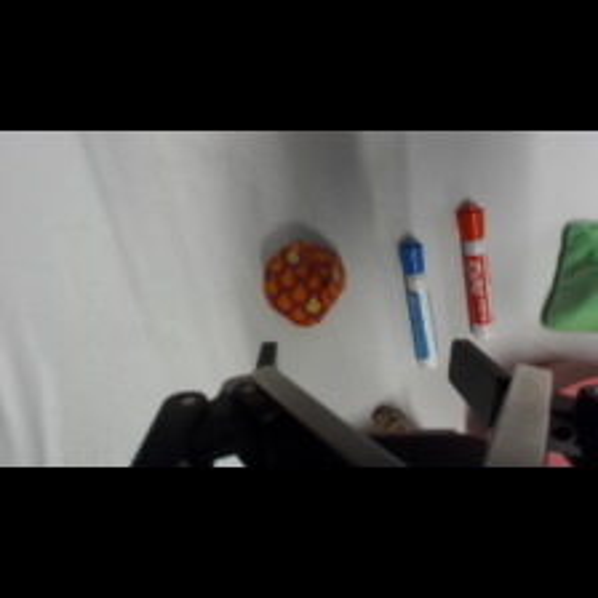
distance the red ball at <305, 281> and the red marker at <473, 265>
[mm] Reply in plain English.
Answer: Somewhere around 149mm.
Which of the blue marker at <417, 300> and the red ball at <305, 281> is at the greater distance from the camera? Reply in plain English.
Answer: It's the blue marker.
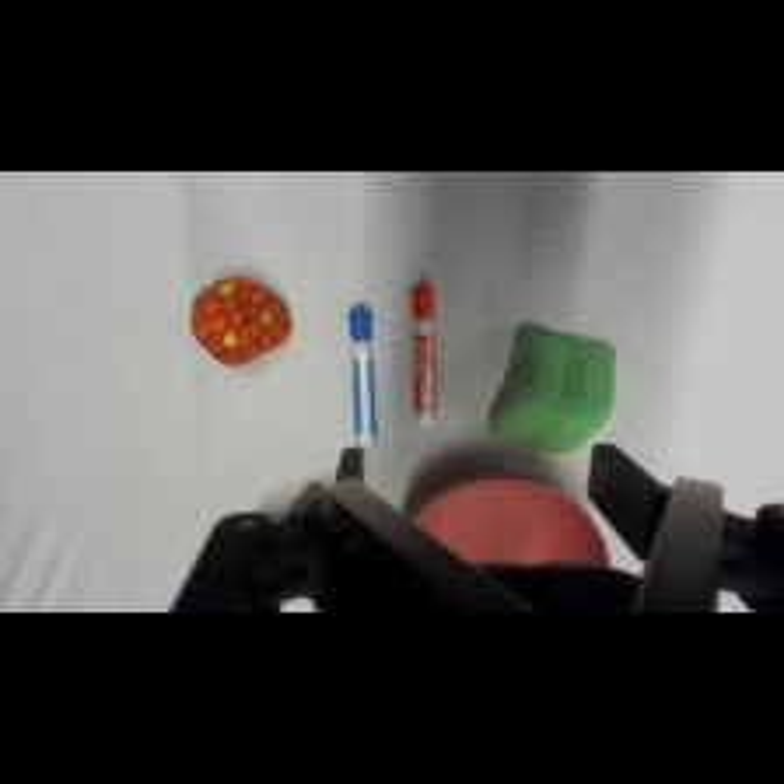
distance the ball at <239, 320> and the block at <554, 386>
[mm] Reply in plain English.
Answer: Somewhere around 245mm.
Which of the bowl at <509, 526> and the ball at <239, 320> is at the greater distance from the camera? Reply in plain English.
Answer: It's the bowl.
